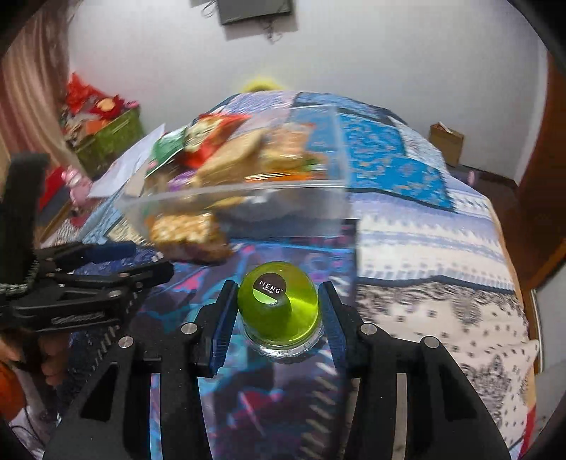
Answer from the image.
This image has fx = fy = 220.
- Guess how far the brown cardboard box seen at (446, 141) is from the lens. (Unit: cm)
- Approximately 79.7 centimeters.
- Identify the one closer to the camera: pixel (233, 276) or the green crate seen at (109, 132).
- Pixel (233, 276) is the nearer one.
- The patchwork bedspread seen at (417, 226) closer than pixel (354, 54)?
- yes
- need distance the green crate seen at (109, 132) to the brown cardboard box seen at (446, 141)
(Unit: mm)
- It comes to 2025 millimeters.
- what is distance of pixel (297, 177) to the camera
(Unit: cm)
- The camera is 16.9 centimeters from pixel (297, 177).
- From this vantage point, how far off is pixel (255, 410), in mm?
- That's 109 millimeters.
